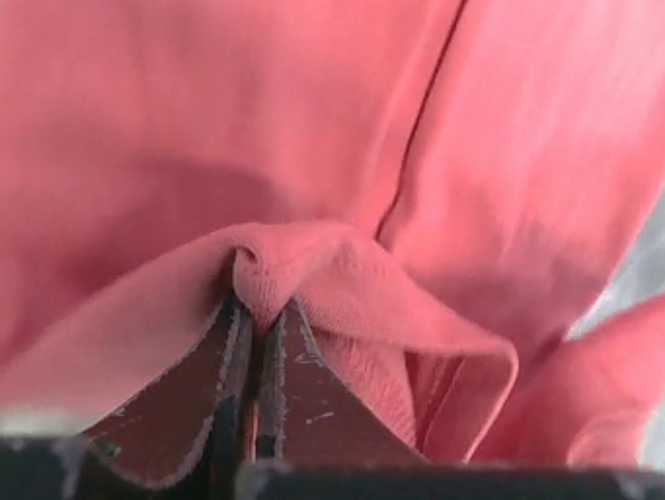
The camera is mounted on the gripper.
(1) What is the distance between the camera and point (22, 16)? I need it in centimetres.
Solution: I'd estimate 16.2 centimetres.
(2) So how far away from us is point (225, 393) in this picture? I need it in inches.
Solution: It's 3.7 inches away.
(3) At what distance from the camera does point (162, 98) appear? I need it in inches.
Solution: It's about 7.3 inches away.
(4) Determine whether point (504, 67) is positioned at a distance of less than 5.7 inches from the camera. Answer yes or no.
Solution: no
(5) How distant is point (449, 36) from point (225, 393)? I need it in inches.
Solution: My estimate is 6.2 inches.
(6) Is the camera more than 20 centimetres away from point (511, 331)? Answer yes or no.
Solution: yes
